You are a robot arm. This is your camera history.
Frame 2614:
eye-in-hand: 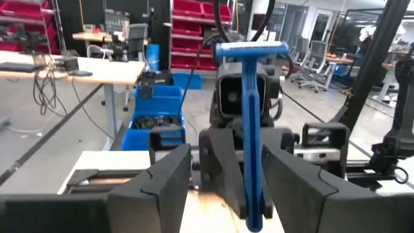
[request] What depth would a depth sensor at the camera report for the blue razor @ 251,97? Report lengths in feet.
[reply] 0.4
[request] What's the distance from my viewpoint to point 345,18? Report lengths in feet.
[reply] 15.8
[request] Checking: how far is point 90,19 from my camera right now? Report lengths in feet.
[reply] 12.6
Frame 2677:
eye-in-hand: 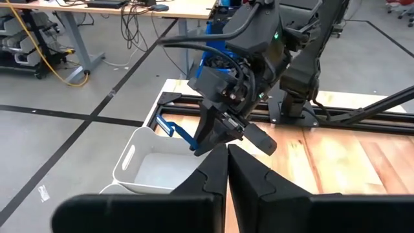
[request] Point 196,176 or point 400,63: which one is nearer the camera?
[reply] point 196,176
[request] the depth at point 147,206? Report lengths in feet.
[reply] 0.1
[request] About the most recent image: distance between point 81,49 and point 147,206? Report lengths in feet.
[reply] 8.9
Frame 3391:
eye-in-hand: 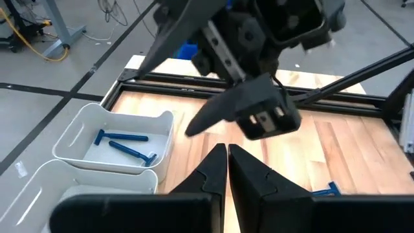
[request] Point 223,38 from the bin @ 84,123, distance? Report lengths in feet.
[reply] 1.3
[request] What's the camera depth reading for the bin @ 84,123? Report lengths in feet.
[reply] 1.4
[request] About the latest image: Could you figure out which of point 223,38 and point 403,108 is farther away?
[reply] point 403,108
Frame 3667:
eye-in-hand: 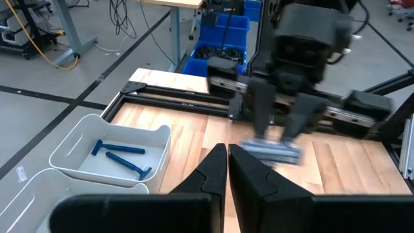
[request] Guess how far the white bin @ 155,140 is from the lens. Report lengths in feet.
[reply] 1.5
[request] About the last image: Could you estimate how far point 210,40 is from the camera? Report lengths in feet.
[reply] 7.3
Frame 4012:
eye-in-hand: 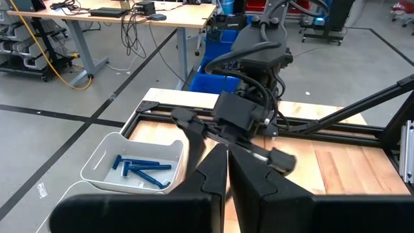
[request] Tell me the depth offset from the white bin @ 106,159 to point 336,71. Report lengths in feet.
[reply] 7.2
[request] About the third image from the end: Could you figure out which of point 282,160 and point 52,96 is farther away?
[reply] point 52,96
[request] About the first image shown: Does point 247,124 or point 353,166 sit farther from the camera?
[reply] point 353,166
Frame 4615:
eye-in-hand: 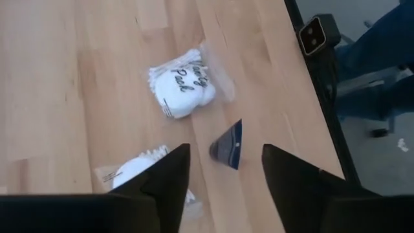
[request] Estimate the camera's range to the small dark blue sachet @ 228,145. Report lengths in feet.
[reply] 0.7
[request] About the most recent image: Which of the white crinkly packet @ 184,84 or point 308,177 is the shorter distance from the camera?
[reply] point 308,177
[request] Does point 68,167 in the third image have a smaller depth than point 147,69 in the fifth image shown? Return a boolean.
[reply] True
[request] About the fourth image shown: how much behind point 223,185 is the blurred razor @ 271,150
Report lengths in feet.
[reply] 0.2
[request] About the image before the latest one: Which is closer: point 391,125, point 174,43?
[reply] point 391,125
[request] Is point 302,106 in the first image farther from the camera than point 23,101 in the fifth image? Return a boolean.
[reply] True
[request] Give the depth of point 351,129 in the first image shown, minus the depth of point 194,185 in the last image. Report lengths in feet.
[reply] 1.0
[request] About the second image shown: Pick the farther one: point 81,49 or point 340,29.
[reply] point 340,29
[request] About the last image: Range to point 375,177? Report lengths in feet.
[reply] 4.1
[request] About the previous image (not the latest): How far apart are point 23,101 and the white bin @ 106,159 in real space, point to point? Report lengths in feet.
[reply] 7.5
